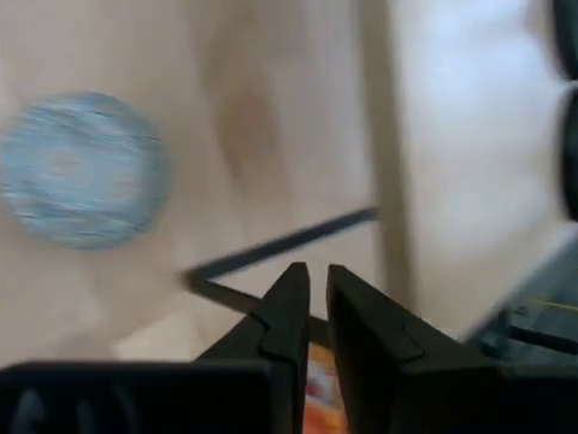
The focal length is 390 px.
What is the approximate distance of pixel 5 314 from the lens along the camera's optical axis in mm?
164

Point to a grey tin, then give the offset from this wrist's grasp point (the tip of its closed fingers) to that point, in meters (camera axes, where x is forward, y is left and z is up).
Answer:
(80,171), offset (0.071, 0.107, 0.039)

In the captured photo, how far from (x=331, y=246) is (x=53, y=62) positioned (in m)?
0.206

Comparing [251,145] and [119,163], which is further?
[251,145]

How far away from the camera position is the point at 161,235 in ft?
0.683

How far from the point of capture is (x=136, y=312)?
7.93 inches

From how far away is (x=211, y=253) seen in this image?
8.99 inches

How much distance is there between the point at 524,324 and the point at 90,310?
3231 mm

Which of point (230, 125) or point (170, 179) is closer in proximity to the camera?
point (170, 179)

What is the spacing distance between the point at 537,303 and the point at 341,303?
11.370ft

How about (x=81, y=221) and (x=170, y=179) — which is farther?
(x=170, y=179)

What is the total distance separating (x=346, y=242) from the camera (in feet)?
1.004

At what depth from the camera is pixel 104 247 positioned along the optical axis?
0.621 ft

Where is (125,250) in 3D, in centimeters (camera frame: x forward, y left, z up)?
(19.6, 8.2, -1.7)

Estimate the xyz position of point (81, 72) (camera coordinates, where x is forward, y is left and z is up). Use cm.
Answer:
(17.9, 9.6, 6.7)

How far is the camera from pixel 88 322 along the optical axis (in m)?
0.186

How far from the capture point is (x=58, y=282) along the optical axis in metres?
0.177

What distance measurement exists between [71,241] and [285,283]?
135 mm
